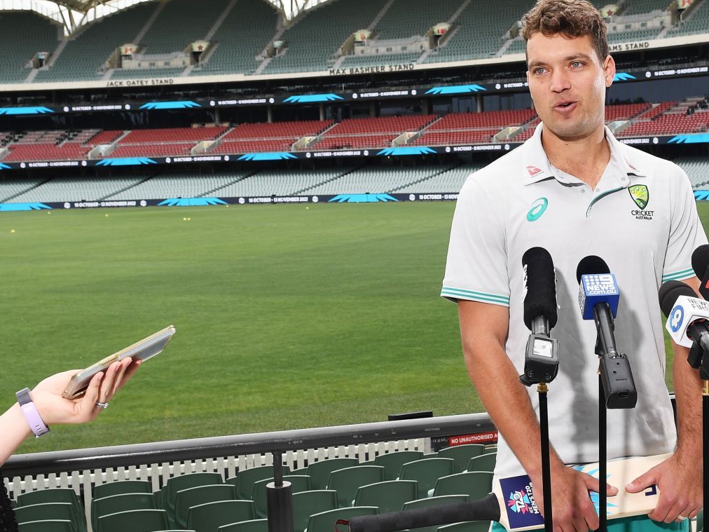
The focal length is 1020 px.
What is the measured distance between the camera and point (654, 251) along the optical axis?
281cm

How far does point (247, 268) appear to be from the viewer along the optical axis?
30228mm

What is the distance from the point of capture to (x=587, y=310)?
7.63ft

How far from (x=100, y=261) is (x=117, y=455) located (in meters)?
31.4

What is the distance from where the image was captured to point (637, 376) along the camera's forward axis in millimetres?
2808

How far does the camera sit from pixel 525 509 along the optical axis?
2.68 m

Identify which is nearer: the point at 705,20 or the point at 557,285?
the point at 557,285

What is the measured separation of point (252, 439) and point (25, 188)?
78967mm

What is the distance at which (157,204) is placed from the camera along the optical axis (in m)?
70.2

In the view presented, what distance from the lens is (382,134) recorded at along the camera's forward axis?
73492 mm

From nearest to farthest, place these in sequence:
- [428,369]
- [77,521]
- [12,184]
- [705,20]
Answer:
[77,521]
[428,369]
[705,20]
[12,184]

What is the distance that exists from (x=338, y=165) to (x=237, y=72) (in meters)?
12.2

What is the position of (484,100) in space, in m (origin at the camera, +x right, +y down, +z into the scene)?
(9.65, -12.29, 75.66)

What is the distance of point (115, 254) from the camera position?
35.4 meters

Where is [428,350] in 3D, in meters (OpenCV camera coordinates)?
(1.30, 1.48, 17.93)

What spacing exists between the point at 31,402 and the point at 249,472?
725 cm

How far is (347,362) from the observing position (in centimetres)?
1736

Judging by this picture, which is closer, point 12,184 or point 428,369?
point 428,369

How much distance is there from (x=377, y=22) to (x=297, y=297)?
192 feet

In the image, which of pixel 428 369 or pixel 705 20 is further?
pixel 705 20

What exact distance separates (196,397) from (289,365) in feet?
7.15

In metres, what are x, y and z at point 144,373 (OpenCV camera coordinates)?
(-3.48, 1.81, 17.66)

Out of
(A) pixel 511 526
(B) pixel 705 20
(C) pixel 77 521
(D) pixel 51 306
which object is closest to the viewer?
(A) pixel 511 526
